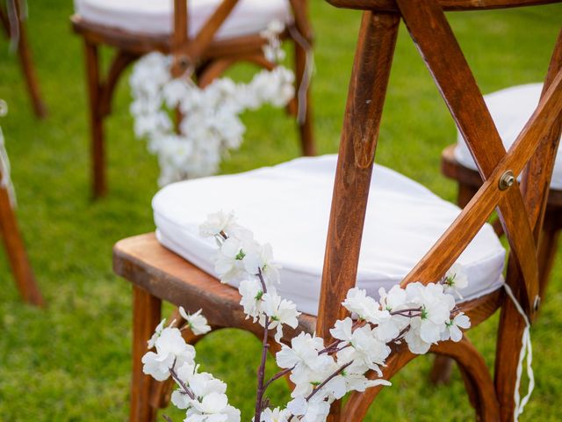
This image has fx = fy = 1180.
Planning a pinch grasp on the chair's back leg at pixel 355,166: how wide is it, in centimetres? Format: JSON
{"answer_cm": 3.6}
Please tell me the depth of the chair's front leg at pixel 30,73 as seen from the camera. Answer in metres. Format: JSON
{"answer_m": 3.096}
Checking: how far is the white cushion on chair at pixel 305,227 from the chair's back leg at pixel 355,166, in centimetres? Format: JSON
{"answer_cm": 19.2}
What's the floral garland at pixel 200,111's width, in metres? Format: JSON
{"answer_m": 0.295}
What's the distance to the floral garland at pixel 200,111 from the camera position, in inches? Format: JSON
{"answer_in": 82.1}
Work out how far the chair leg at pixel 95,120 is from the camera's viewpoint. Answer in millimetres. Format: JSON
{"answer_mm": 2488}
